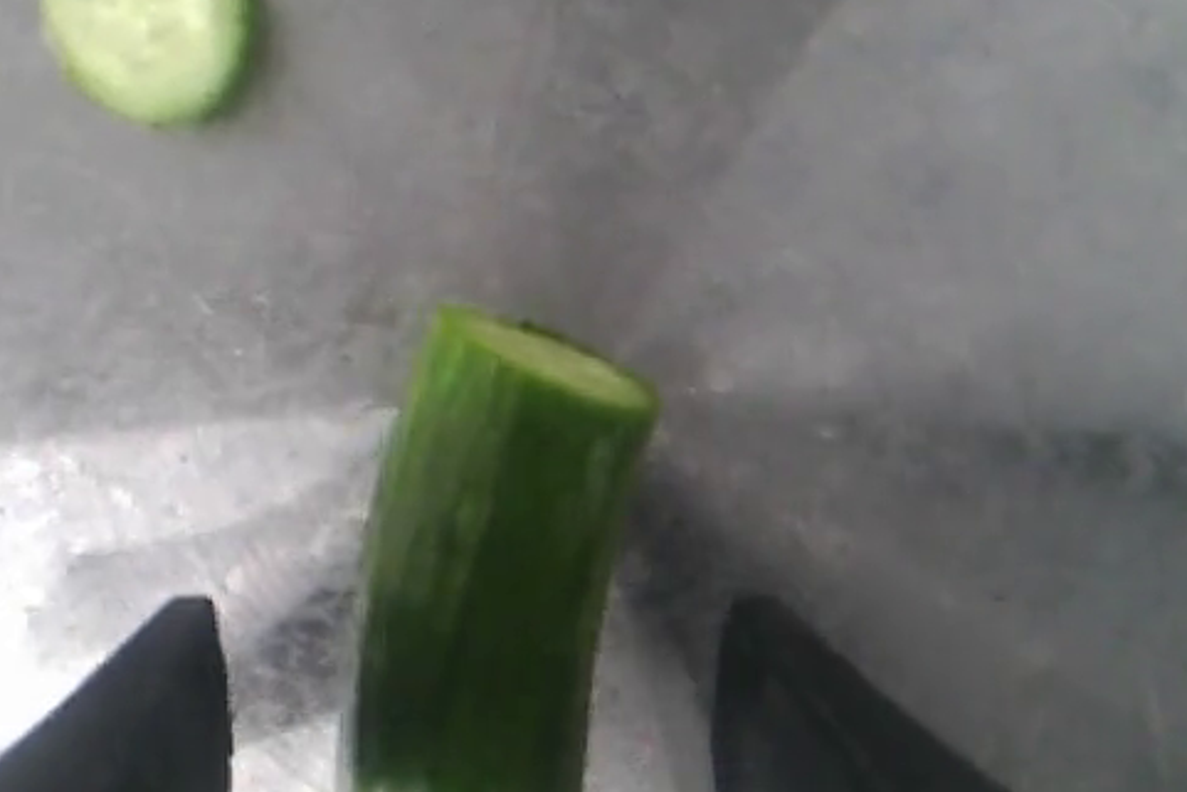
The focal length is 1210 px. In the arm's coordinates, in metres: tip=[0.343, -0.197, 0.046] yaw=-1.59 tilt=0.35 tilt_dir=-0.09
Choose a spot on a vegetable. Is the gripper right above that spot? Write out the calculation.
Vegetable: pixel (497, 516)
Spot straight below the gripper: (474, 686)
Error right in the picture ≈ 0.002 m
Error up in the picture ≈ 0.018 m
Picture right, in the arm's axes = (cos(yaw), sin(yaw)) = (cos(-1.59), sin(-1.59)) = (-0.019, -1.000)
Picture up, in the arm's axes = (-sin(yaw), cos(yaw)) = (1.000, -0.019)
Move = error right * picture right + error up * picture up = 0.002 * (-0.019, -1.000) + 0.018 * (1.000, -0.019) = (0.018, -0.002) m
New position = tip + move = (0.343, -0.197) + (0.018, -0.002) = (0.361, -0.199) m
Length of the move = sqrt(0.018^2 + (-0.002)^2) = 0.018 m
Lined up (within 0.02 m)? 0.018 < 0.02, so yes
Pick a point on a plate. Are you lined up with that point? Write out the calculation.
Plate: pixel (956, 196)
Spot straight below the gripper: (474, 686)
Error right in the picture ≈ 0.054 m
Error up in the picture ≈ 0.050 m
Picture right, in the arm's axes = (cos(yaw), sin(yaw)) = (cos(-1.59), sin(-1.59)) = (-0.019, -1.000)
Picture up, in the arm's axes = (-sin(yaw), cos(yaw)) = (1.000, -0.019)
Move = error right * picture right + error up * picture up = 0.054 * (-0.019, -1.000) + 0.050 * (1.000, -0.019) = (0.049, -0.055) m
New position = tip + move = (0.343, -0.197) + (0.049, -0.055) = (0.392, -0.252) m
Length of the move = sqrt(0.049^2 + (-0.055)^2) = 0.074 m
Lined up (within 0.02 m)? 0.074 >= 0.02, so no
